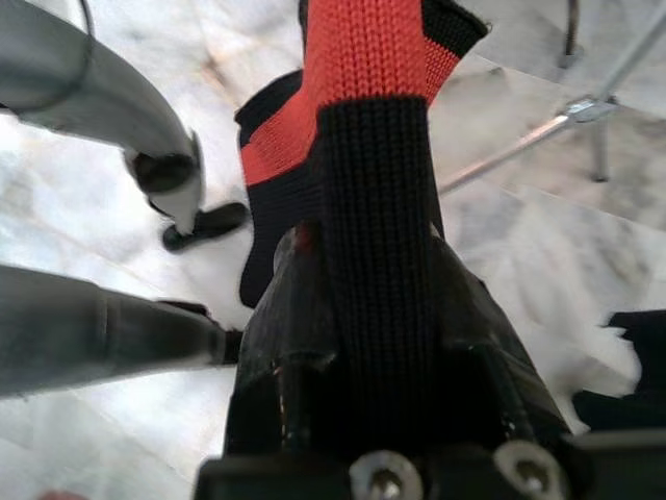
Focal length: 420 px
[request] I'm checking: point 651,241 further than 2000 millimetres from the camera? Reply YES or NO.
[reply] NO
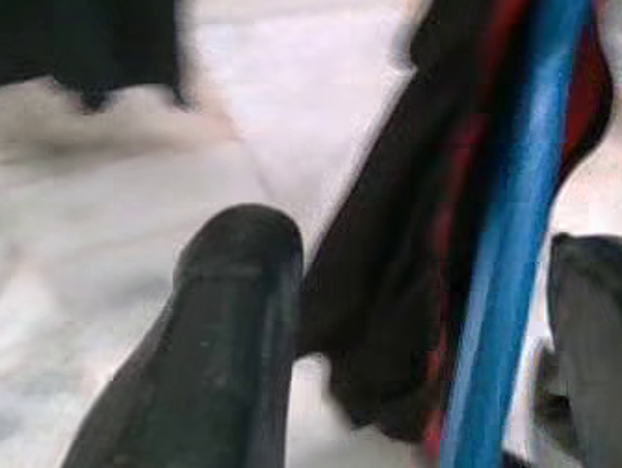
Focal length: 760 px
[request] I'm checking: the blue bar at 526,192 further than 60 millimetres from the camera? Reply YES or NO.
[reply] YES
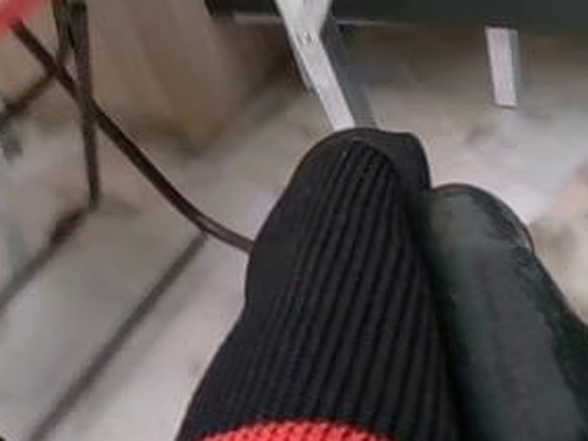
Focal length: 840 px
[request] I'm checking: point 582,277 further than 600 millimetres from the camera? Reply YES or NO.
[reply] YES
